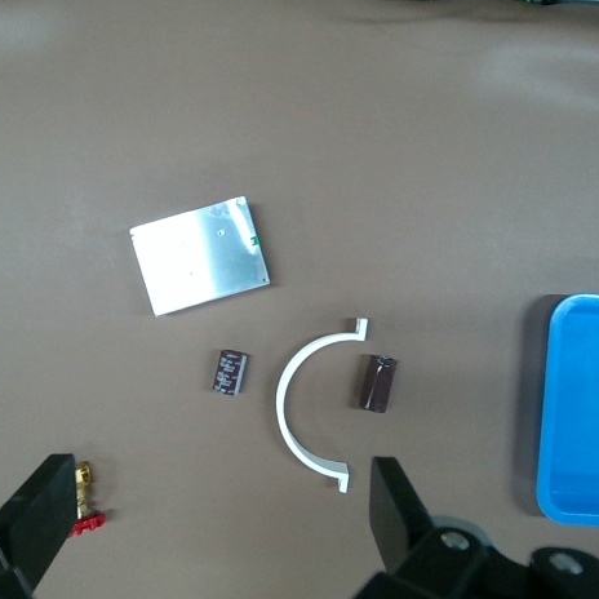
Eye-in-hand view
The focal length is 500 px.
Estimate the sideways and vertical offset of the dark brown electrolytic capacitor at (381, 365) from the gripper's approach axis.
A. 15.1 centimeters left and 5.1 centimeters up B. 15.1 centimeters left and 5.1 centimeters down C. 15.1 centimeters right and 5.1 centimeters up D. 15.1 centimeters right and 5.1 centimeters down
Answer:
D
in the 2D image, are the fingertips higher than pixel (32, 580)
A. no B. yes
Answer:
B
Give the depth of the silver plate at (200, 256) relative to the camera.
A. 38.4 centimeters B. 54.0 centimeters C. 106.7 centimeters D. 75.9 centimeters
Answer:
B
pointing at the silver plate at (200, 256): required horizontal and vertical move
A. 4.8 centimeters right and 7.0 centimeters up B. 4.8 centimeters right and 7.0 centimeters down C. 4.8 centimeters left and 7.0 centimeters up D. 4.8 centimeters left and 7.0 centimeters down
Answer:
C
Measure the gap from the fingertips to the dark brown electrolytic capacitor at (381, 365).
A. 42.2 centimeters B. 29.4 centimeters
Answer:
A
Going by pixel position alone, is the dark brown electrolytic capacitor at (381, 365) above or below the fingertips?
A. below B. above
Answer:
B
